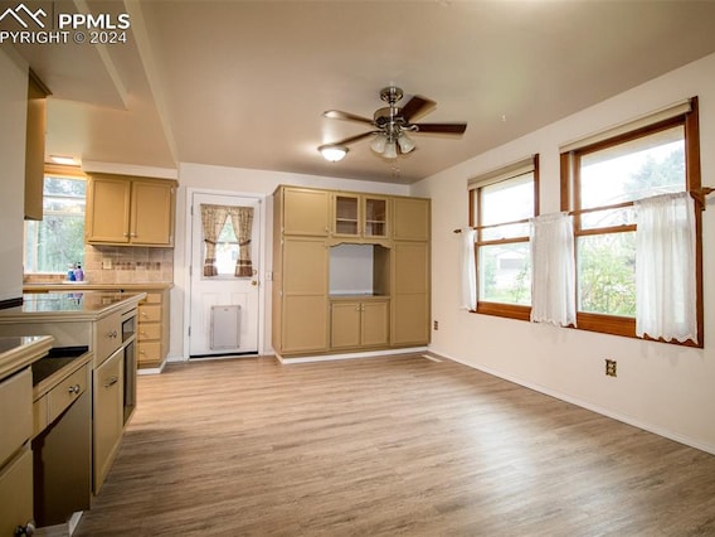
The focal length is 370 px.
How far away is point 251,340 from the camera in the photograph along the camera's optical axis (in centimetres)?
506

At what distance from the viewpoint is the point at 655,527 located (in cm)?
157

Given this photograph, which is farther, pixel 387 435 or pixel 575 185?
pixel 575 185

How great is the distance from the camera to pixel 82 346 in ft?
5.37

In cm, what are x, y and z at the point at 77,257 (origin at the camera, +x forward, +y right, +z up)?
(457, -336, 13)

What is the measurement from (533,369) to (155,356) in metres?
3.99

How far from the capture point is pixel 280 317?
14.9ft

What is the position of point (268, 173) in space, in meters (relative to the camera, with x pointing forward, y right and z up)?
(5.16, -1.22, 1.32)

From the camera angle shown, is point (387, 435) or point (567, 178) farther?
point (567, 178)

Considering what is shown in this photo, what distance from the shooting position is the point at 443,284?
4.95 meters

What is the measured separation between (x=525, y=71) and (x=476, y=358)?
3039 mm

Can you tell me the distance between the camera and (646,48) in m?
2.20

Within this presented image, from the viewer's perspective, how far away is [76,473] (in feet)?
5.35

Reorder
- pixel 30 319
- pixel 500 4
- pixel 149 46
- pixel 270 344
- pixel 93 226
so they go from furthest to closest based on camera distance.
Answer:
pixel 270 344 > pixel 93 226 > pixel 149 46 > pixel 500 4 > pixel 30 319

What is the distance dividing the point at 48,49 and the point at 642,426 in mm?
4346

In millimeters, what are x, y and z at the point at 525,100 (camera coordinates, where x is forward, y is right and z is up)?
(2915, 1377, 1371)

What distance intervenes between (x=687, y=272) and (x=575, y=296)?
2.95 feet

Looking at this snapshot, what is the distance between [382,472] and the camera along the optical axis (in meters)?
2.08

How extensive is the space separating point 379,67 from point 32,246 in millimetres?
4508

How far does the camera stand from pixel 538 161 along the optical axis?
11.4 feet

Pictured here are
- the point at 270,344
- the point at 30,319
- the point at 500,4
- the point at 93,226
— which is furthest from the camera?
the point at 270,344

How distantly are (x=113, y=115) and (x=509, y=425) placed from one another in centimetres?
388

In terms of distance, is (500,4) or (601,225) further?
(601,225)
